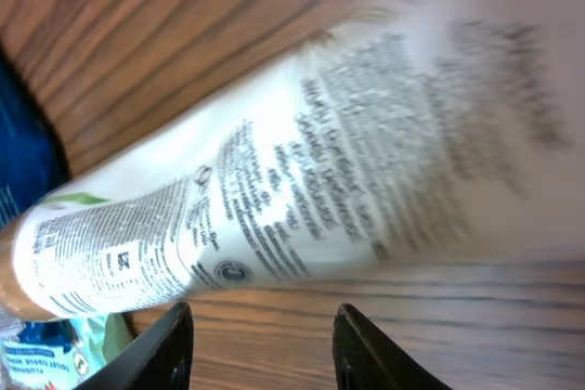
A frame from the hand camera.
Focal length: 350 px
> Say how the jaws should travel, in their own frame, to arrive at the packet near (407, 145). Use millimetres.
29 right, 51 up and 6 back
